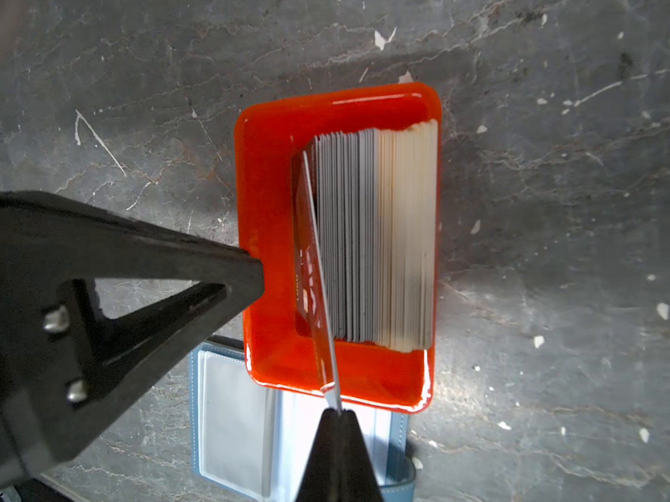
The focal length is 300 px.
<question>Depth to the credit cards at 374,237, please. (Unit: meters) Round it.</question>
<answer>Roughly 0.12 meters.</answer>
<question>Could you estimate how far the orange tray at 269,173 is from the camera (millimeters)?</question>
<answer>162 millimeters or so.</answer>
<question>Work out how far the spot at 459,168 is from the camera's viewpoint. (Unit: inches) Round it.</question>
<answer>6 inches, roughly.</answer>
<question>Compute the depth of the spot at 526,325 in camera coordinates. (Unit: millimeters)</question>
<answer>Approximately 148 millimeters.</answer>
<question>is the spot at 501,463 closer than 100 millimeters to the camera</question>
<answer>nope</answer>
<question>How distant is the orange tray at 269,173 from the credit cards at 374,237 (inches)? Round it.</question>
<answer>Just about 3 inches.</answer>
